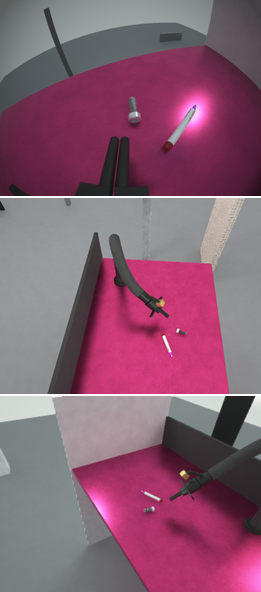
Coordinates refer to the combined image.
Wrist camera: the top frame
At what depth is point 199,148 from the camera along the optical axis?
0.17 m

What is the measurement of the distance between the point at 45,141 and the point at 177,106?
12.30 inches

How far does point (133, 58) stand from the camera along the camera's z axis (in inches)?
14.89

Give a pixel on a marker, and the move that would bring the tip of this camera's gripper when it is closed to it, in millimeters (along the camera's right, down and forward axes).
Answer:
[180, 129], offset (102, 13, 74)

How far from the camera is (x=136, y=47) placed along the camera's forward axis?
97.11 inches

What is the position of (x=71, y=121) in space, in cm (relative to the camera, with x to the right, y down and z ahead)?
(-13.5, 5.2, 22.7)

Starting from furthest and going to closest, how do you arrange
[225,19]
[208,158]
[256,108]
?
[225,19]
[256,108]
[208,158]

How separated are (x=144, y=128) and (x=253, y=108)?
0.37 meters

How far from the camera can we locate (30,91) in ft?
5.75

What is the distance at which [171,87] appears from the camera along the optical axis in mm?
277

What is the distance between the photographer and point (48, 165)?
0.16 m

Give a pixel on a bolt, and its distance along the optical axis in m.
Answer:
[133,111], 0.214 m

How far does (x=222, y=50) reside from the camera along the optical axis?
398 mm

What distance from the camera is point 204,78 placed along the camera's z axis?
0.30 m

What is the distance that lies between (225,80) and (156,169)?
365 mm

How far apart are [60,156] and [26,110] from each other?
0.22m

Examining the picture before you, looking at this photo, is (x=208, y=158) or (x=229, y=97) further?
(x=229, y=97)

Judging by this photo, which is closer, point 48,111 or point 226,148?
point 226,148

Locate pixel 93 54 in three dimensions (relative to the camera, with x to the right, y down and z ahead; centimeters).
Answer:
(-87.8, -103.2, 241.0)
